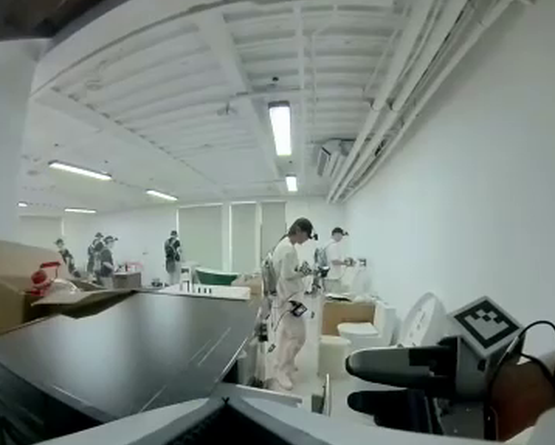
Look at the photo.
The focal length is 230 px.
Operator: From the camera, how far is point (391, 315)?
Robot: Depth: 247.4 cm.
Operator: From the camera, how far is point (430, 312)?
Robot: Depth: 170.2 cm.
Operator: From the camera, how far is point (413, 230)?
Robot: Depth: 248.3 cm.
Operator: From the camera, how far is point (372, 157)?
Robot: Depth: 363.1 cm.
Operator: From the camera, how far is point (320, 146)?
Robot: Depth: 389.5 cm.
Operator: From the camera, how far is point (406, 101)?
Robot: Depth: 212.6 cm.
